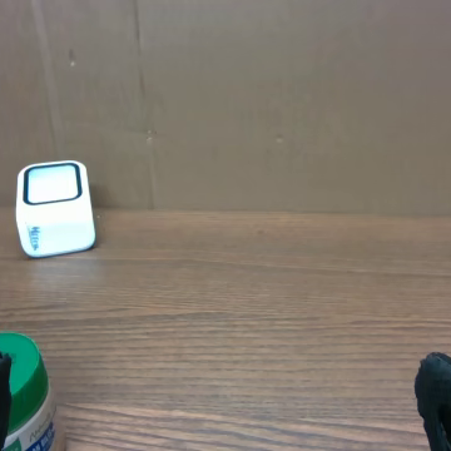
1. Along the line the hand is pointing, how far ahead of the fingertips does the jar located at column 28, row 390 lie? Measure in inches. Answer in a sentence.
Along the gripper's pointing direction, the jar located at column 28, row 390 lies ahead of the fingertips by 4 in.
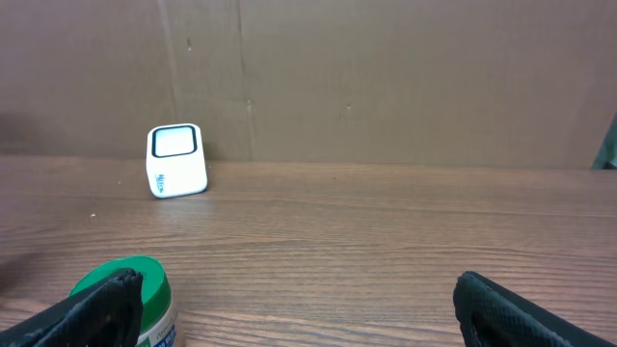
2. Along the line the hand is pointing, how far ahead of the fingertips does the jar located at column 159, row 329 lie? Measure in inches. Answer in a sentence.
Along the gripper's pointing direction, the jar located at column 159, row 329 lies ahead of the fingertips by 3 in.
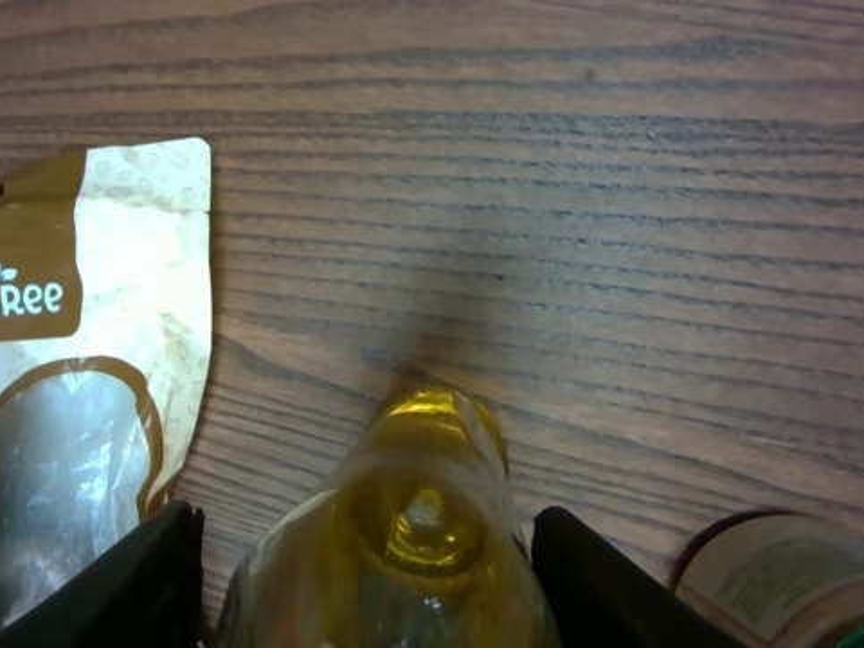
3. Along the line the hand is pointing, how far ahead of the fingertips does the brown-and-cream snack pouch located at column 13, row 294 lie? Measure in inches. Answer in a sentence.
Along the gripper's pointing direction, the brown-and-cream snack pouch located at column 13, row 294 lies ahead of the fingertips by 4 in.
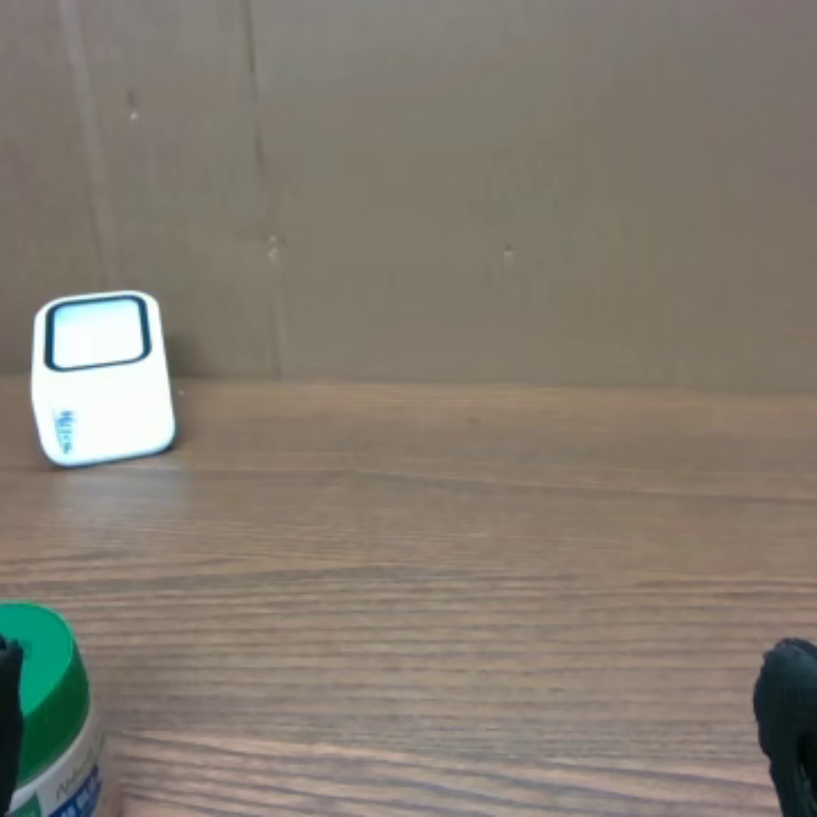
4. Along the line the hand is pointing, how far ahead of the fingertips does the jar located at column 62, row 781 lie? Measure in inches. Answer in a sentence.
Along the gripper's pointing direction, the jar located at column 62, row 781 lies ahead of the fingertips by 3 in.
